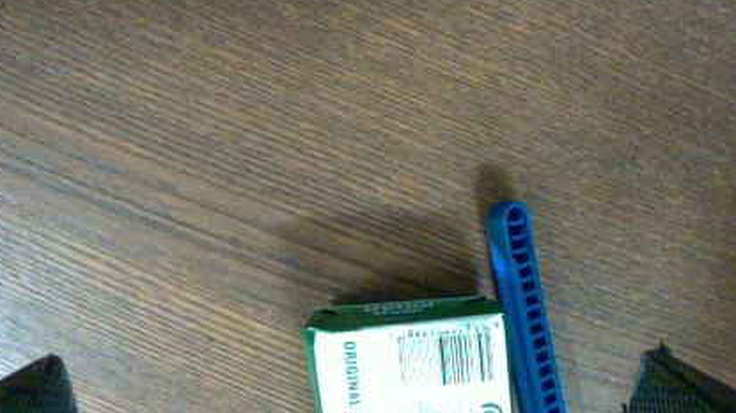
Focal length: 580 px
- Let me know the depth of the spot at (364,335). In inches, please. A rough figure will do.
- 6 inches
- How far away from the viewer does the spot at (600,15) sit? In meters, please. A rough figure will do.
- 0.18 meters
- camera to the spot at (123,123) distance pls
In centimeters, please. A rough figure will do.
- 18 centimeters
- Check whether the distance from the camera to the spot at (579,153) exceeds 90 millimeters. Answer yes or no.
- yes
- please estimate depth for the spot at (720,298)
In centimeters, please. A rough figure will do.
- 19 centimeters
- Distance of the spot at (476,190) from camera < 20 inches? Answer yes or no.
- yes
